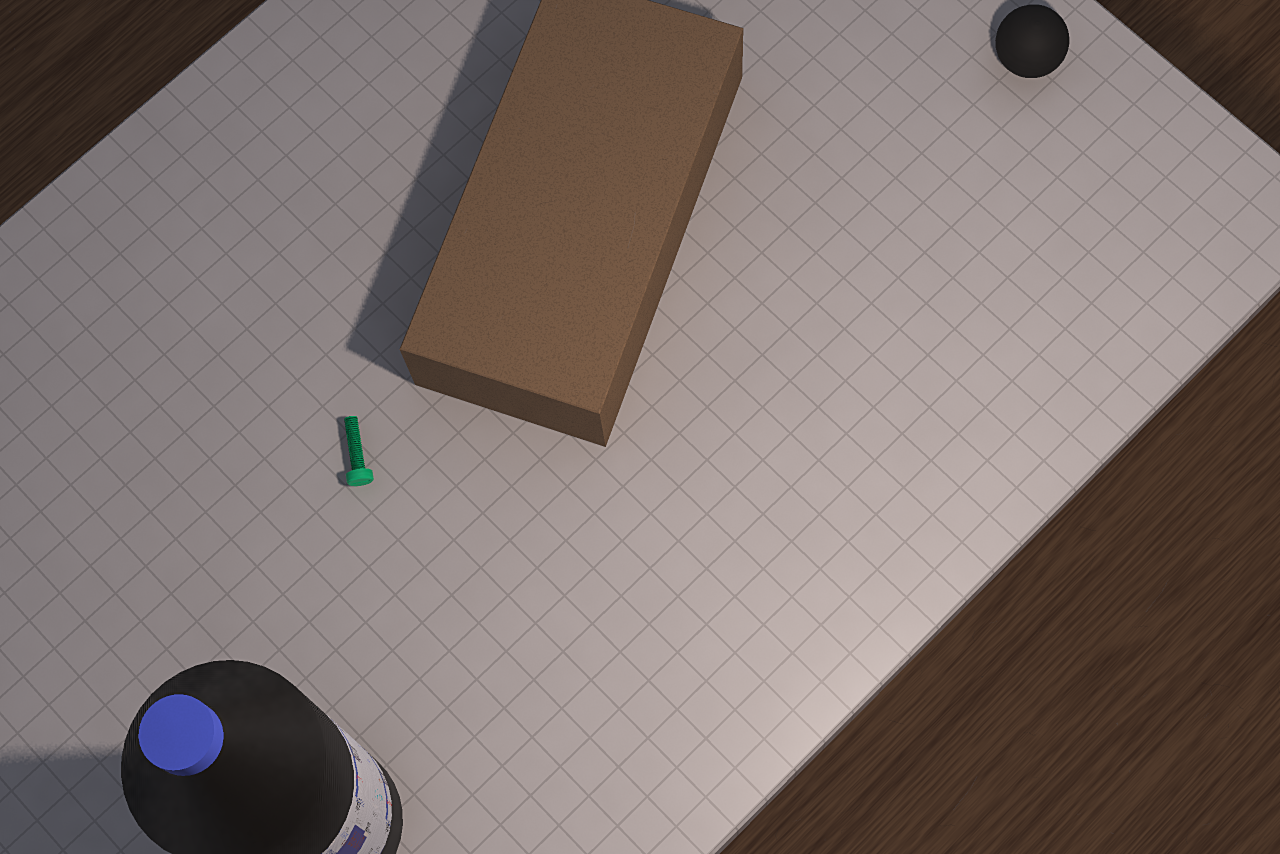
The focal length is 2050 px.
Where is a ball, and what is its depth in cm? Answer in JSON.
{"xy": [1032, 41], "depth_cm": 118.6}
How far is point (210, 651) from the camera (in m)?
1.137
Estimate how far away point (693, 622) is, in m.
1.132
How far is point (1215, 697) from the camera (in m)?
1.863
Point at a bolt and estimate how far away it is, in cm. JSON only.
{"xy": [356, 455], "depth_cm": 115.6}
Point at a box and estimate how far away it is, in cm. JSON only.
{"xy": [575, 212], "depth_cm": 114.0}
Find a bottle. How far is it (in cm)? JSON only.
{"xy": [252, 770], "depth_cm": 84.5}
